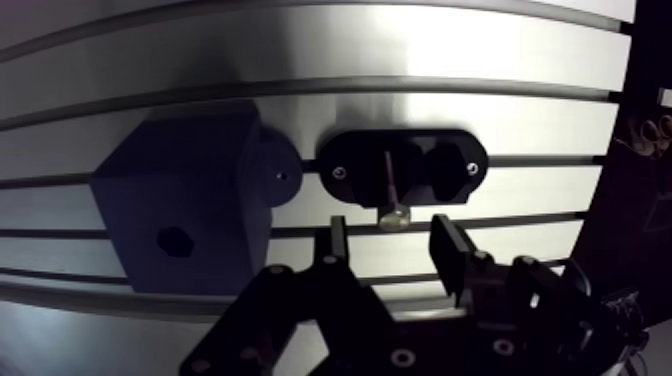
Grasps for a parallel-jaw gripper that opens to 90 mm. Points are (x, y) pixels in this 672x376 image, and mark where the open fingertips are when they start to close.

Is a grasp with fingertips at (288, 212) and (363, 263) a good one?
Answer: No

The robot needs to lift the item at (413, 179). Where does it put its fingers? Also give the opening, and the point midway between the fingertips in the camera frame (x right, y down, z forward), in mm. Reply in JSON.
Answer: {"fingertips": [[405, 221], [416, 131]], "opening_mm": 58, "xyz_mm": [50, -7, 210]}

